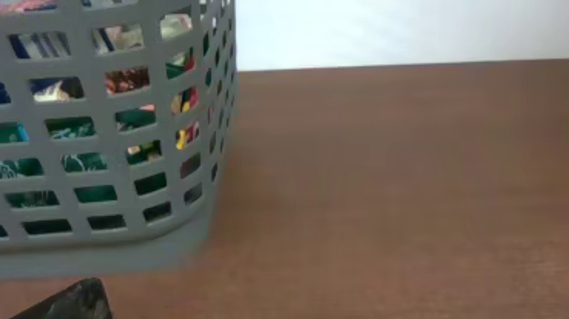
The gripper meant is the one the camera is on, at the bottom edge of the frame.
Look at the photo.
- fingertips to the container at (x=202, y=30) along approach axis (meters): 0.20
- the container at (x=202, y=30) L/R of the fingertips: left
